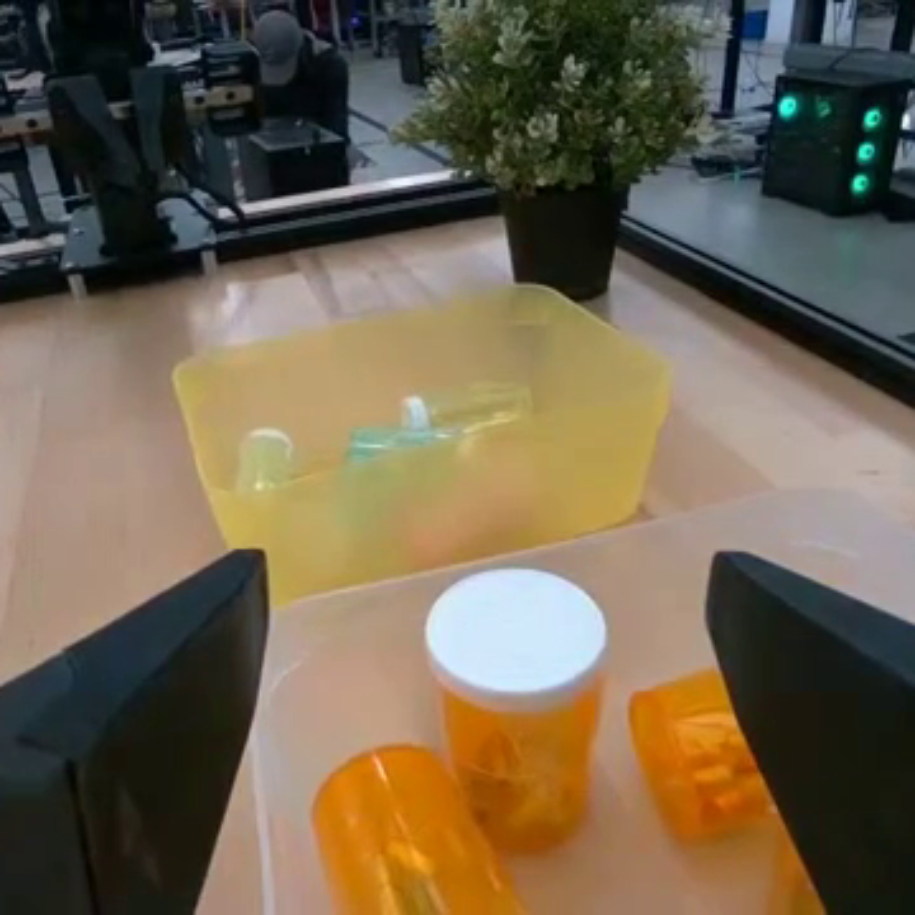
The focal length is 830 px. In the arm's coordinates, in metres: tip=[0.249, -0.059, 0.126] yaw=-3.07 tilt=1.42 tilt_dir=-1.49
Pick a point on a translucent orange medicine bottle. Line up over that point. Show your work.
Translucent orange medicine bottle: at (517, 634)
Spot straight below the gripper: below the image
Gap right in the image: about 0.008 m
Gap up in the image: about 0.076 m
Image right, in the arm's axes = (cos(yaw), sin(yaw)) = (cos(-3.07), sin(-3.07)) = (-0.997, -0.072)
Image up, in the arm's axes = (-sin(yaw), cos(yaw)) = (0.072, -0.997)
Move = gap right * image right + gap up * image up = 0.008 * (-0.997, -0.072) + 0.076 * (0.072, -0.997) = (-0.003, -0.076) m
New position = tip + move = (0.249, -0.059) + (-0.003, -0.076) = (0.246, -0.135) m
Distance to move = sqrt((-0.003)^2 + (-0.076)^2) = 0.076 m
Lined up before moving (within 0.02 m)? 0.076 >= 0.02, so no
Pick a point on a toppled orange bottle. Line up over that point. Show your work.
Toppled orange bottle: at (702, 776)
Spot straight below the gripper: below the image
Gap right in the image: about 0.056 m
Gap up in the image: about 0.064 m
Image right, in the arm's axes = (cos(yaw), sin(yaw)) = (cos(-3.07), sin(-3.07)) = (-0.997, -0.072)
Image up, in the arm's axes = (-sin(yaw), cos(yaw)) = (0.072, -0.997)
Move = gap right * image right + gap up * image up = 0.056 * (-0.997, -0.072) + 0.064 * (0.072, -0.997) = (-0.051, -0.068) m
New position = tip + move = (0.249, -0.059) + (-0.051, -0.068) = (0.198, -0.127) m
Distance to move = sqrt((-0.051)^2 + (-0.068)^2) = 0.085 m
Lined up before moving (within 0.02 m)? 0.085 >= 0.02, so no
